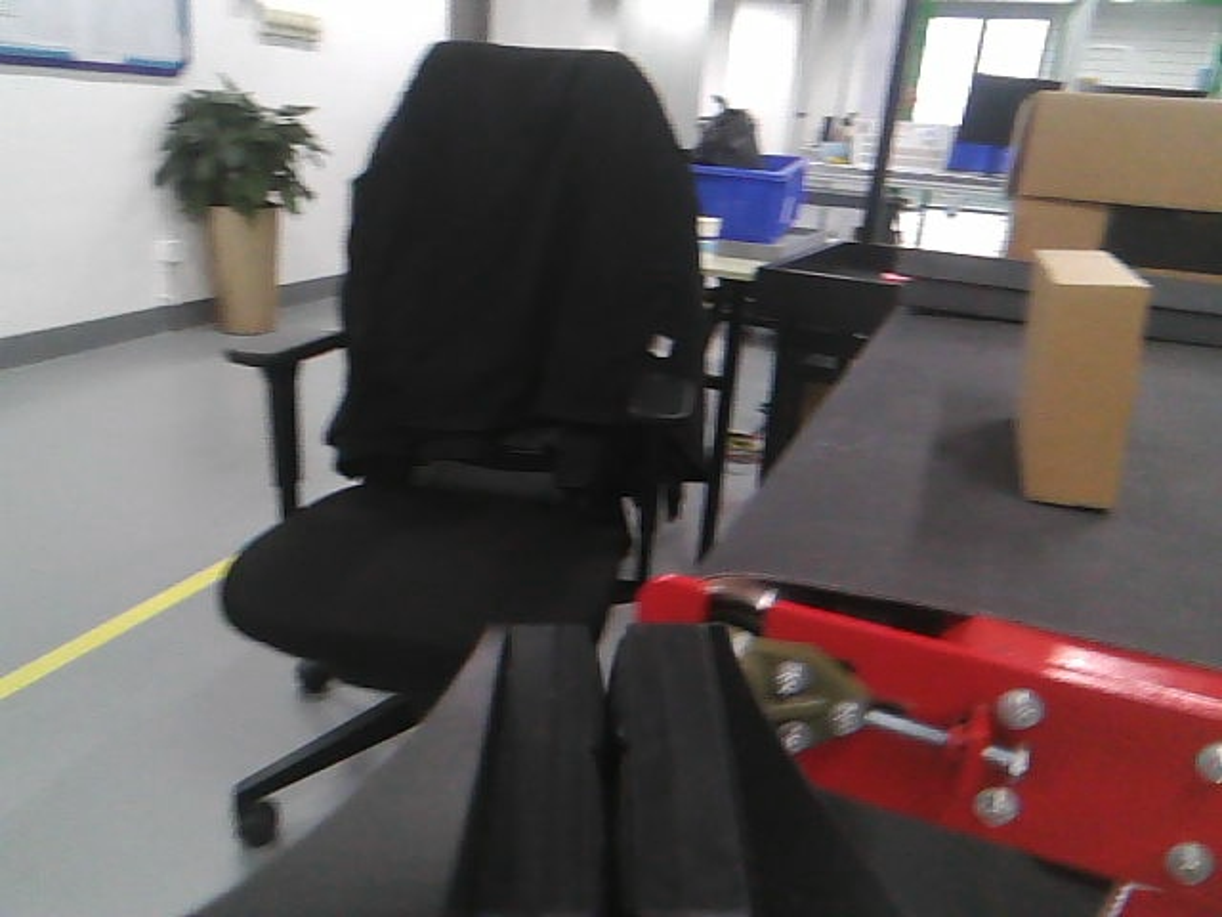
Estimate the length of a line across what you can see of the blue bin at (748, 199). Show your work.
True size: about 14.8 cm
Edge pixels: (748, 170), (748, 241)
Size in the image = 241 - 170 = 71 px
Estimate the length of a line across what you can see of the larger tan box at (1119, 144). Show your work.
True size: about 12.7 cm
Edge pixels: (1116, 204), (1122, 97)
Size in the image = sqrt((1122 - 1116)^2 + (204 - 97)^2) = 107 px
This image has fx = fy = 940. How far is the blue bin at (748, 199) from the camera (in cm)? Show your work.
Distance = focal length * true size / size in the image = 940 * 14.8 / 71 = 195.9 cm
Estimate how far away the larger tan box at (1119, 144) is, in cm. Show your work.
Distance = focal length * true size / size in the image = 940 * 12.7 / 107 = 111.6 cm
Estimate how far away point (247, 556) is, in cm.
123.4
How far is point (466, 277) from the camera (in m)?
1.367
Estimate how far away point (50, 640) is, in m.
1.737
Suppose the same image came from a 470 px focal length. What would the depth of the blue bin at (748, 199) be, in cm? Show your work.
Distance = focal length * true size / size in the image = 470 * 14.8 / 71 = 98.0 cm
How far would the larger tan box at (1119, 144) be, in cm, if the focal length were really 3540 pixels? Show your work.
Distance = focal length * true size / size in the image = 3540 * 12.7 / 107 = 420.2 cm
